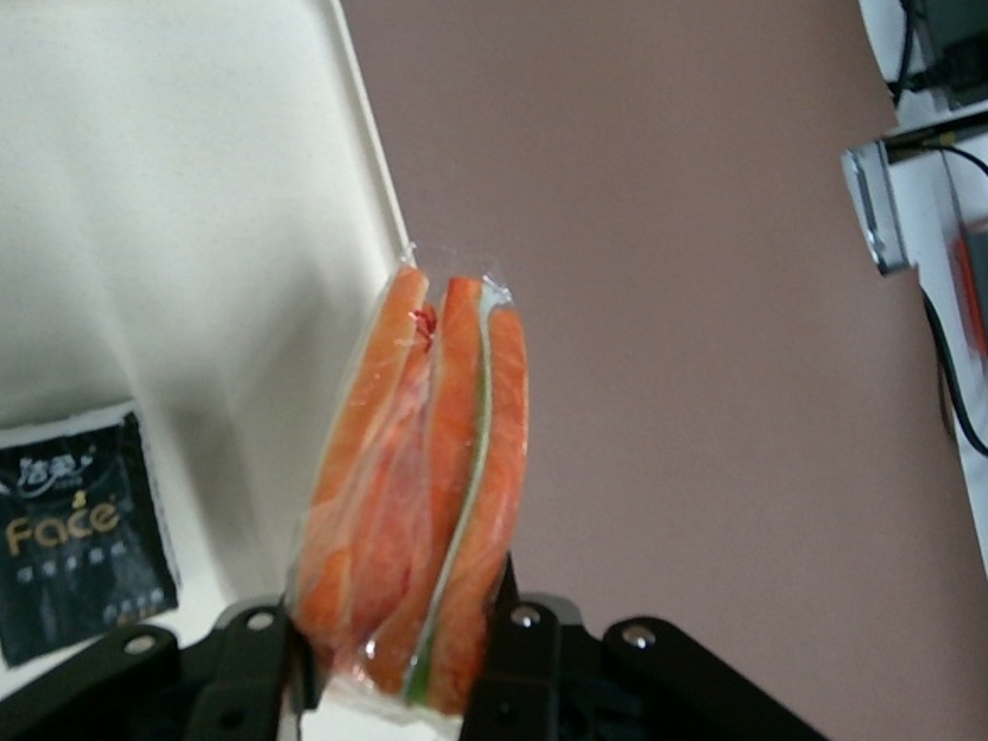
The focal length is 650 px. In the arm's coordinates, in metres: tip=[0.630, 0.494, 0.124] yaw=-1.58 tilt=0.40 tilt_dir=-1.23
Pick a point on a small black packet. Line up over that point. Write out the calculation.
Small black packet: at (65, 529)
Spot straight below the gripper: (324, 468)
Offset right in the image ~ -0.090 m
Offset up in the image ~ -0.007 m
Image right, in the arm's axes = (cos(yaw), sin(yaw)) = (cos(-1.58), sin(-1.58)) = (-0.009, -1.000)
Image up, in the arm's axes = (-sin(yaw), cos(yaw)) = (1.000, -0.009)
Move = offset right * image right + offset up * image up = -0.090 * (-0.009, -1.000) + (-0.007) * (1.000, -0.009) = (-0.006, 0.090) m
New position = tip + move = (0.630, 0.494) + (-0.006, 0.090) = (0.624, 0.584) m
Distance to move = sqrt((-0.006)**2 + 0.090**2) = 0.090 m
Lined up before the move (within 0.02 m)? 0.090 >= 0.02, so no
